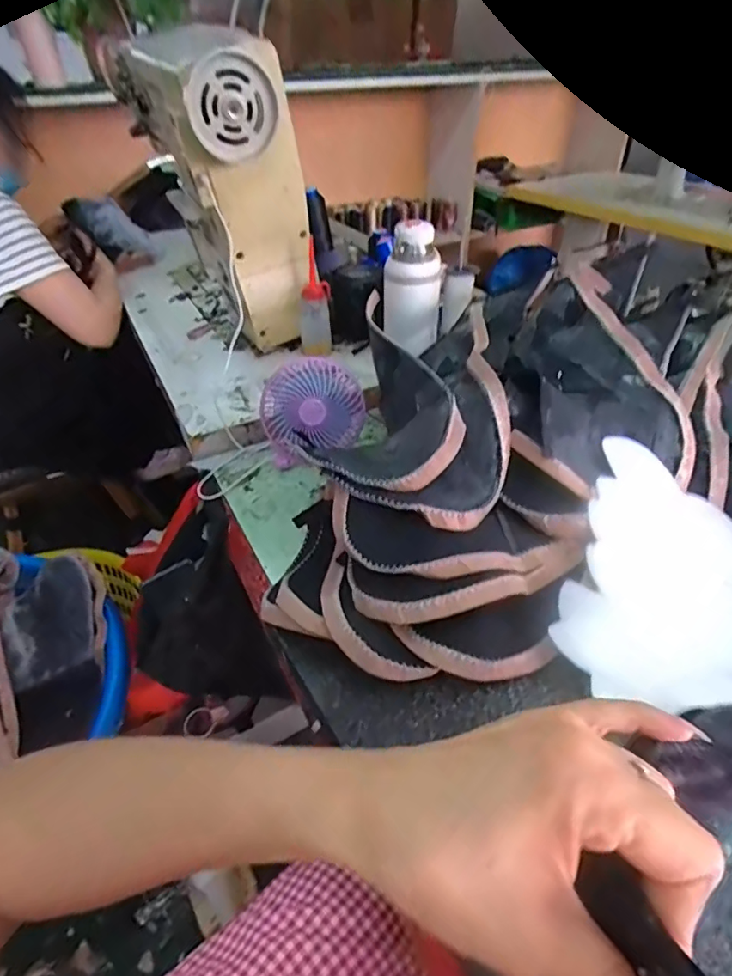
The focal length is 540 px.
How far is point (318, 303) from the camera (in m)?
0.870
